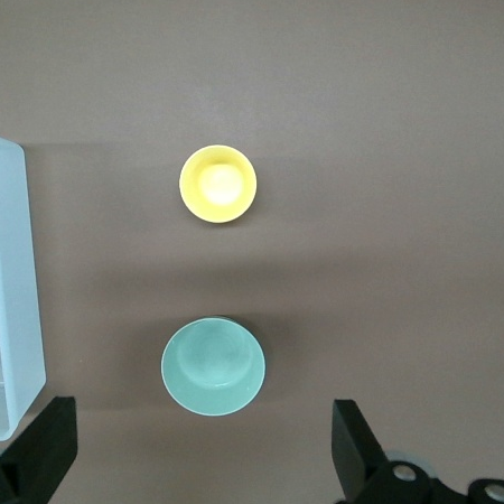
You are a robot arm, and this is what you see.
gripper-frame vertical shift to the yellow cup at (x=218, y=185) ... up by 10 cm
TCP to the yellow cup at (x=218, y=185) along tool axis ... 35 cm
